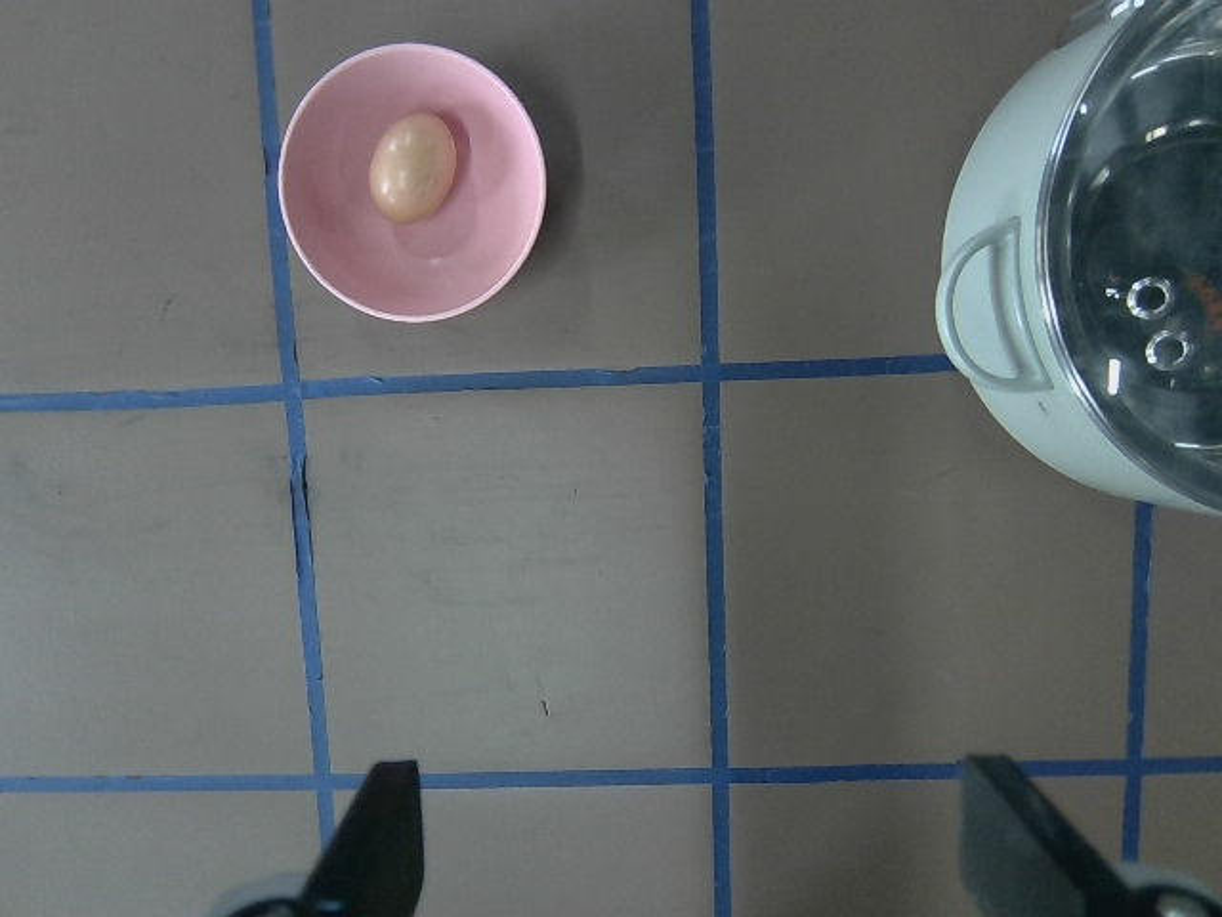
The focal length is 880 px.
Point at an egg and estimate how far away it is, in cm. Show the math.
Pixel: (413, 163)
Edges: (412, 115), (412, 220)
Apparent size = 220 - 115 = 105 px
Real size ≈ 5.3 cm
Distance = focal length * real size / apparent size = 880 * 5.3 / 105 = 44.4 cm
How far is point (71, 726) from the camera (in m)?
0.540
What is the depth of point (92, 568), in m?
0.528
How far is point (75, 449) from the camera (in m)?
0.520
